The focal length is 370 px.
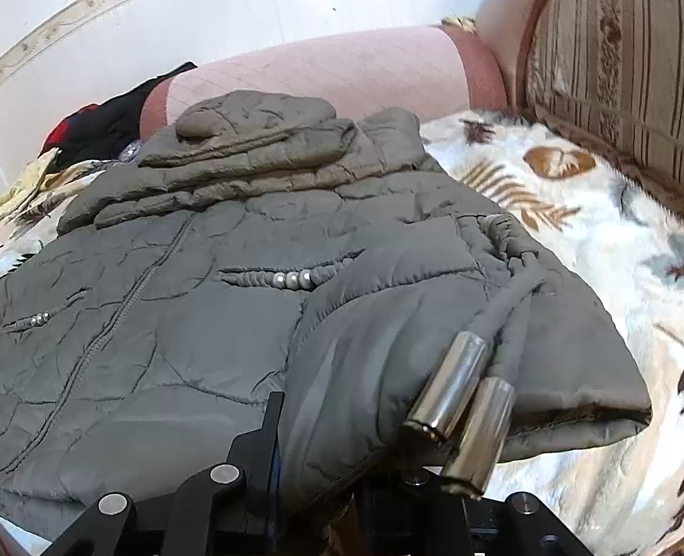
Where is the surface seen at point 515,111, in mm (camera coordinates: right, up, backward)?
(370, 356, -659)

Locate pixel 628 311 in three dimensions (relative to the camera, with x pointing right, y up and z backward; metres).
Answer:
(0.193, -0.017, -0.191)

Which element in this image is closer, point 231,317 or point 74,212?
point 231,317

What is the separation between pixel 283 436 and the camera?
0.086 meters

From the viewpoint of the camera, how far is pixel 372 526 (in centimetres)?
6.7

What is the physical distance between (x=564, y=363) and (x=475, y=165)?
371 mm

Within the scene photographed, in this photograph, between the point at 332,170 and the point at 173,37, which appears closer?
the point at 332,170

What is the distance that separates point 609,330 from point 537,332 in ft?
0.090

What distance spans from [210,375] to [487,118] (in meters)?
0.673

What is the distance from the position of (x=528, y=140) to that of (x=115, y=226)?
58.8 centimetres

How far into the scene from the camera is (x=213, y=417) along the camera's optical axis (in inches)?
5.61

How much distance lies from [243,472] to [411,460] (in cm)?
3.9

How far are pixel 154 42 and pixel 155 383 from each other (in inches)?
40.92

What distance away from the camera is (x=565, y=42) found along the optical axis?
472mm

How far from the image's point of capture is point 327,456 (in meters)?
0.077

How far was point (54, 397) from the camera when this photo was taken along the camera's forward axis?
16.3 centimetres

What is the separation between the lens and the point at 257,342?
188 millimetres

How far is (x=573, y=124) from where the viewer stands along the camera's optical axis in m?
0.519

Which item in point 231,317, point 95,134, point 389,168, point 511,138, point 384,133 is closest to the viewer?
point 231,317

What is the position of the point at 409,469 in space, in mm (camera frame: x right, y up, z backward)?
(16, -44, -77)

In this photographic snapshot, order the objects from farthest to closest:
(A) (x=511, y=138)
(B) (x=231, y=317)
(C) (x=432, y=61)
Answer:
(C) (x=432, y=61)
(A) (x=511, y=138)
(B) (x=231, y=317)

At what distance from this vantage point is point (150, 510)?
5.9cm

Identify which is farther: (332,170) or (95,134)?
(95,134)
